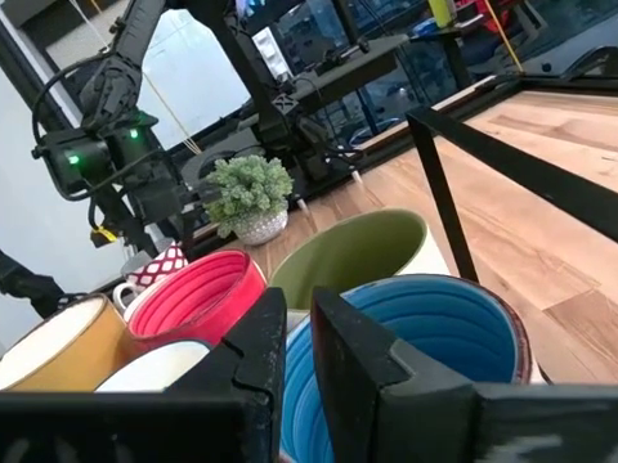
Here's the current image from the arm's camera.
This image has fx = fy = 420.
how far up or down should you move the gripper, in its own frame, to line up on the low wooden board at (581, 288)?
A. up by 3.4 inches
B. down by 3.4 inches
B.
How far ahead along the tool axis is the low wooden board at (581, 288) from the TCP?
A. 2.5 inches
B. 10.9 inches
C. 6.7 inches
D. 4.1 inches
C.
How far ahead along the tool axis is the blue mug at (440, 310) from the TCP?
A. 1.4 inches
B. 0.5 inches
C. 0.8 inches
A.
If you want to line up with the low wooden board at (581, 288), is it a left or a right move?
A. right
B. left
A.
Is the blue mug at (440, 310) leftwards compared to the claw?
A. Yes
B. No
B.
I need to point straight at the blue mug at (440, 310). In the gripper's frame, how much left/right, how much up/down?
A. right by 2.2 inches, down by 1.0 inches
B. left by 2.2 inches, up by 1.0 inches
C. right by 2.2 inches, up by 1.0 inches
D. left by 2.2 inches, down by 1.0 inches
A.
